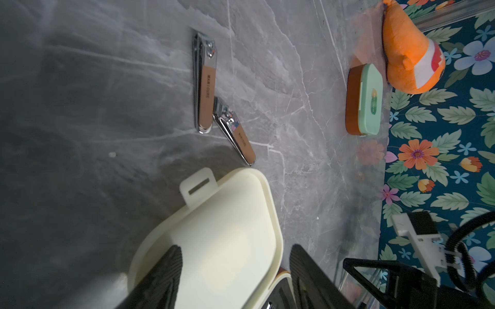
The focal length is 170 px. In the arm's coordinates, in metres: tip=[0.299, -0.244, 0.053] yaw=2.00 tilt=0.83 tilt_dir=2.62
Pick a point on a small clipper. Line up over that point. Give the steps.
Small clipper: pixel (224, 115)
Where the gripper would land: (209, 233)
Offset right in the image ≈ 0.012 m
Offset up in the image ≈ 0.077 m
Image right, in the arm's axes = (cos(yaw), sin(yaw)) = (cos(2.00), sin(2.00)) = (-0.416, 0.909)
Image up, in the arm's axes = (-sin(yaw), cos(yaw)) = (-0.909, -0.416)
Move = offset right × image right + offset up × image up = 0.012 × (-0.416, 0.909) + 0.077 × (-0.909, -0.416) = (-0.075, -0.021) m
Goal = tip + move = (0.299, -0.244) + (-0.075, -0.021) = (0.224, -0.265) m
Length of the move = √((-0.075)² + (-0.021)²) = 0.078 m
Lined up already (within 0.02 m)? 0.078 ≥ 0.02, so no
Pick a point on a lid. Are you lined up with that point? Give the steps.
Lid: pixel (372, 80)
Where the gripper would land: (209, 233)
Offset right in the image ≈ 0.300 m
Offset up in the image ≈ 0.163 m
Image right, in the arm's axes = (cos(yaw), sin(yaw)) = (cos(2.00), sin(2.00)) = (-0.416, 0.909)
Image up, in the arm's axes = (-sin(yaw), cos(yaw)) = (-0.909, -0.416)
Move = offset right × image right + offset up × image up = 0.300 × (-0.416, 0.909) + 0.163 × (-0.909, -0.416) = (-0.273, 0.205) m
Goal = tip + move = (0.299, -0.244) + (-0.273, 0.205) = (0.026, -0.039) m
Length of the move = √((-0.273)² + 0.205²) = 0.341 m
Lined up (within 0.02 m)? 0.341 ≥ 0.02, so no
